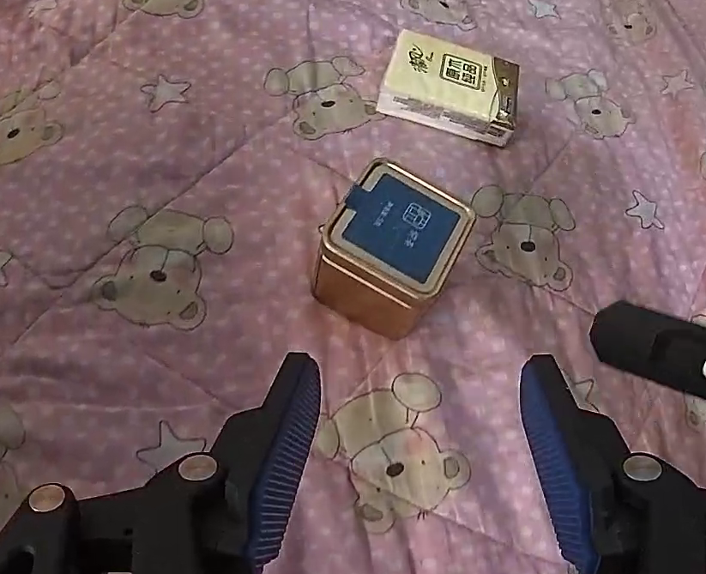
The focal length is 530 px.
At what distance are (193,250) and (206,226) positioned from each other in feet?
0.045

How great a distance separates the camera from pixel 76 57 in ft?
0.851

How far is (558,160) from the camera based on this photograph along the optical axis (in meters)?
0.282

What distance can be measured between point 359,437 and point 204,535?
5.45 inches

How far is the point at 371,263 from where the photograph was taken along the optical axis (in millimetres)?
187

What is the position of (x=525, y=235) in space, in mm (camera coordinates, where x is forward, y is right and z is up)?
(257, 87, 25)

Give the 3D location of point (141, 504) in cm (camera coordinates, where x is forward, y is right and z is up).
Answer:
(7.3, -3.4, -3.5)

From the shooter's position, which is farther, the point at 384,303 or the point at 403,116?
the point at 403,116

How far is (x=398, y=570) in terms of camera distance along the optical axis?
0.186m

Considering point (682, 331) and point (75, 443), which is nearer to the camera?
point (682, 331)

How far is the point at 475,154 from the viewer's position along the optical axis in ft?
0.898

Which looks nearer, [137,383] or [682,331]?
[682,331]

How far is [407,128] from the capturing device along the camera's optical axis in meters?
0.274

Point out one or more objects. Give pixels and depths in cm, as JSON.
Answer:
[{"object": "bed", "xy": [76, 129], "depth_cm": 24.3}]

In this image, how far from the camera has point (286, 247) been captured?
23.5cm

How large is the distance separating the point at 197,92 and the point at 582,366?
242 mm

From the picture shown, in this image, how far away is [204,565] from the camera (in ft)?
0.214

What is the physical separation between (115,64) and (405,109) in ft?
0.556
